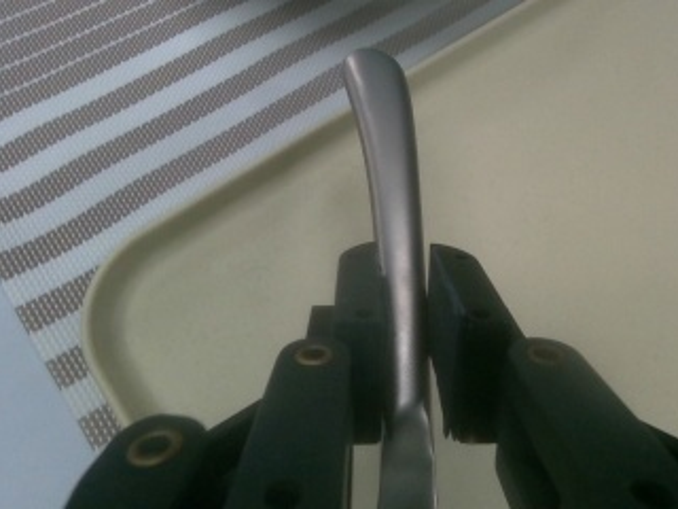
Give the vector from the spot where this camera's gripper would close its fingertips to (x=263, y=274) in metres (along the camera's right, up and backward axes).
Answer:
(-0.042, 0.000, -0.054)

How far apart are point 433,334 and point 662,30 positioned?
0.23 meters

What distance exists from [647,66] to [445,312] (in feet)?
0.67

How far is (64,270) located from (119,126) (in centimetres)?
6.3

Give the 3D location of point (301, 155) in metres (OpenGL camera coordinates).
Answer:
(-0.014, 0.038, -0.177)

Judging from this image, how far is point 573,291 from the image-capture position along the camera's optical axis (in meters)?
0.17

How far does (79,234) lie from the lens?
0.17 metres

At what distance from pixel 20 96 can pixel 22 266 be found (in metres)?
0.08

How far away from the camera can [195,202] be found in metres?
0.16

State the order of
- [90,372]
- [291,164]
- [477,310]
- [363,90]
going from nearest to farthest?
[477,310] < [363,90] < [90,372] < [291,164]

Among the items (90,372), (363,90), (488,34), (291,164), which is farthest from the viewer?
(488,34)

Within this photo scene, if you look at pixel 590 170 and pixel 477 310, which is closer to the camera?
pixel 477 310

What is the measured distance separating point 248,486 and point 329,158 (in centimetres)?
14.7

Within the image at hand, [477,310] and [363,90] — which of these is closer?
[477,310]

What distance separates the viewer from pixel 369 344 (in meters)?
0.07

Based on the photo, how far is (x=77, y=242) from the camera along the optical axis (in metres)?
0.17

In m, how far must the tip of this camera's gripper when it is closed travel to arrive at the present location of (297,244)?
0.07

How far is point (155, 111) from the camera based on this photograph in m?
0.19

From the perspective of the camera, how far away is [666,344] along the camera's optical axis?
16.2cm

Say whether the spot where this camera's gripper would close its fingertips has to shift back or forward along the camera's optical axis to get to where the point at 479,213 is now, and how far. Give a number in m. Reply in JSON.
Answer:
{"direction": "forward", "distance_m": 0.064}

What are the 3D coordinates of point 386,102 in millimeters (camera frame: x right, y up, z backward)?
(11, 33, -101)

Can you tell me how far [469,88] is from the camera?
0.646ft

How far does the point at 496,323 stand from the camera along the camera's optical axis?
72mm

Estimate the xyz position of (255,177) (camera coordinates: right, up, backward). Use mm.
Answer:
(-31, 29, -171)

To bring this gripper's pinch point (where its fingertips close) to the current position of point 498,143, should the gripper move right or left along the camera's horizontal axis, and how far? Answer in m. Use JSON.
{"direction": "right", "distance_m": 0.052}

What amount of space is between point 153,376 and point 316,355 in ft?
0.34
